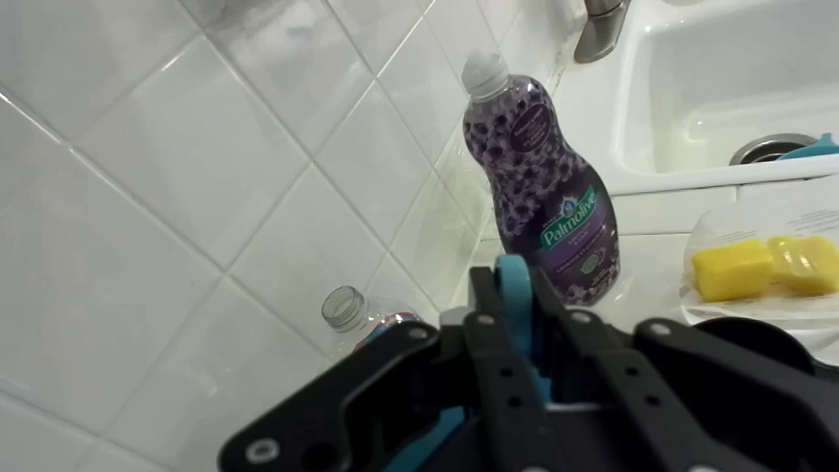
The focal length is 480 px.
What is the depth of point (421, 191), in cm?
48.7
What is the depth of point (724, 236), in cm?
38.3
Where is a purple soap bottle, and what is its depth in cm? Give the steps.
Pixel: (544, 191)
Edges: (491, 193), (584, 159)
Span in the image = sqrt((584 - 491)^2 + (193 - 159)^2) = 99 px
True span: about 7.6 cm
Depth = focal length * true span / span in the image = 480 * 7.6 / 99 = 36.8 cm
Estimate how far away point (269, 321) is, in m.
0.347
